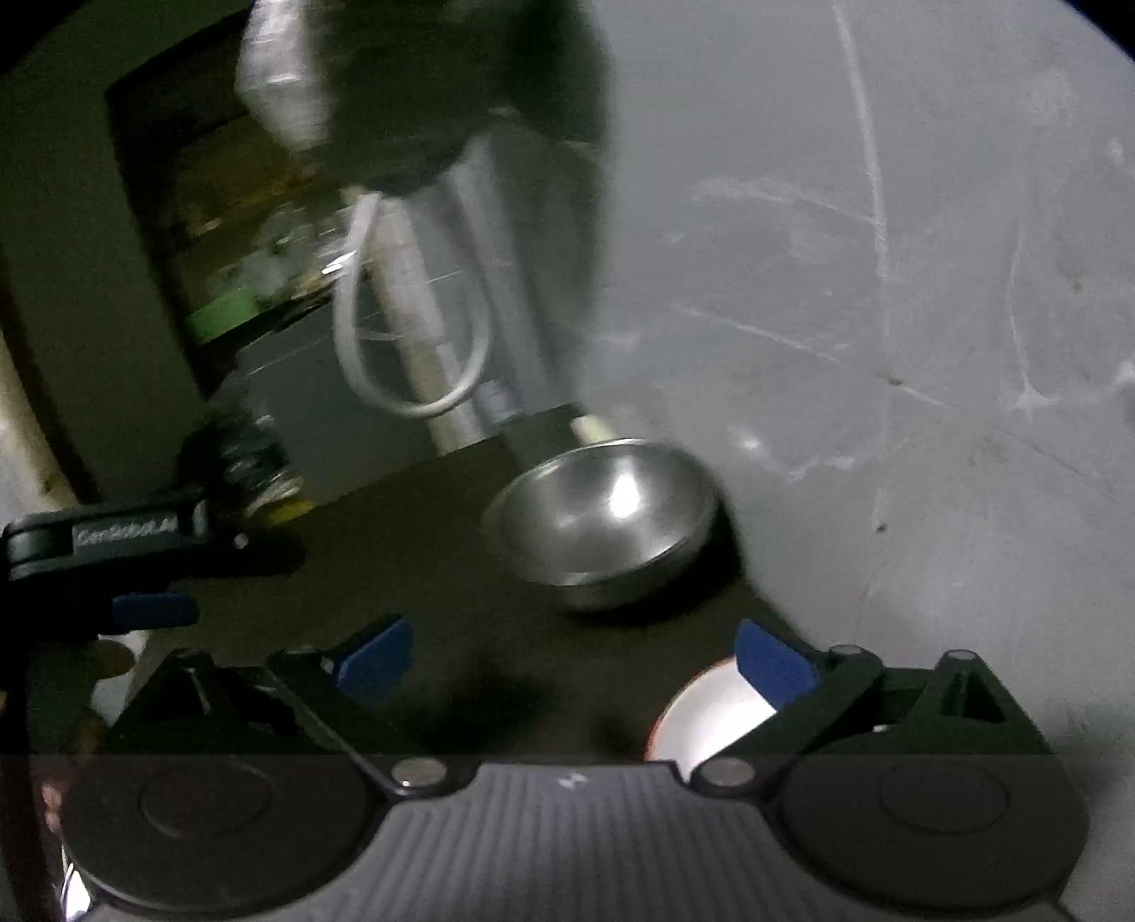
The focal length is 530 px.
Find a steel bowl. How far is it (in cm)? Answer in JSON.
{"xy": [603, 522], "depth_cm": 31.4}
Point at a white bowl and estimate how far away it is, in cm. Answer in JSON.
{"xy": [709, 710], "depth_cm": 18.2}
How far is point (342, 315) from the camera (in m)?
0.518
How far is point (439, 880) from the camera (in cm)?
3.7
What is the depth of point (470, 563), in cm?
35.2
